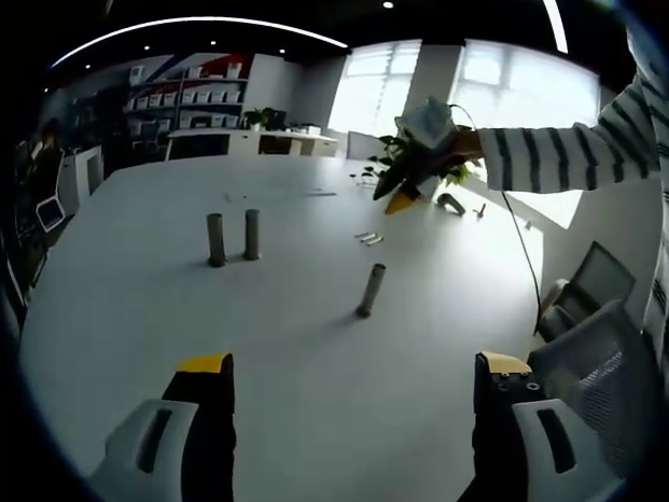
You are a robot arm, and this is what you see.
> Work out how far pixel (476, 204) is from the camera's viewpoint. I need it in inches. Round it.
46
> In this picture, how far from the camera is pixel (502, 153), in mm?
251
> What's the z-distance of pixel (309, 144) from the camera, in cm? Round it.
305
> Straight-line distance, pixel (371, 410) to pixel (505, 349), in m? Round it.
0.21
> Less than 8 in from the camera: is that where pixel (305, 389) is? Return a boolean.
True
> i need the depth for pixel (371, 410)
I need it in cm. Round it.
15
